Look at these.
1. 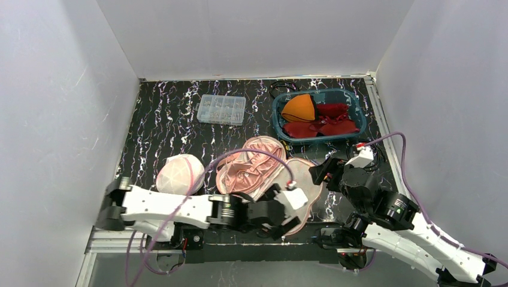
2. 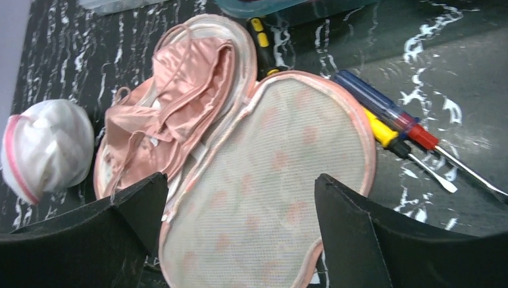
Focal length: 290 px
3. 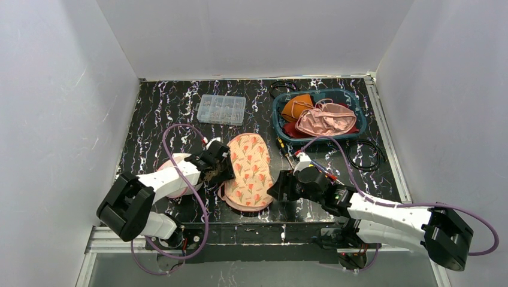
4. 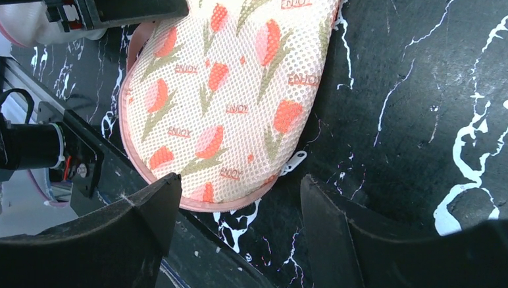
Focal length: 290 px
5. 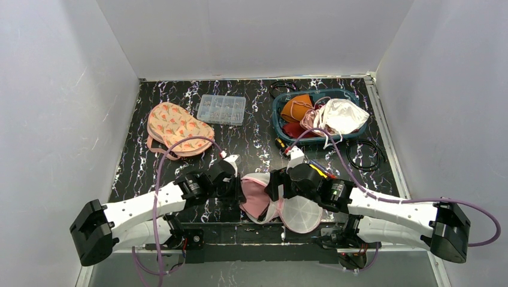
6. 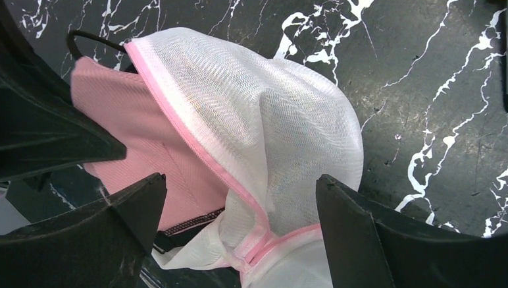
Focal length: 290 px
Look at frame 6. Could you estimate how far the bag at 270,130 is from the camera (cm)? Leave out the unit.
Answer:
17.3
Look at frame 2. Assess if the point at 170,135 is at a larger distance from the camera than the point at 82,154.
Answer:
No.
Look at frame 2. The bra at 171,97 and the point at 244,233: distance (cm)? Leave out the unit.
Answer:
20.5
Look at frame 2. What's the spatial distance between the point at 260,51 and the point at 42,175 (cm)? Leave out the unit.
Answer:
37.7
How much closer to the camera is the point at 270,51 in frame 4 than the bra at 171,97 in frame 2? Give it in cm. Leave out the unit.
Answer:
20.7
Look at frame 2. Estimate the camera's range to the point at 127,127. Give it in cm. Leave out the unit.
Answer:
40.5
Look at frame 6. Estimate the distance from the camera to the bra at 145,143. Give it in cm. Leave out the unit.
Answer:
19.7
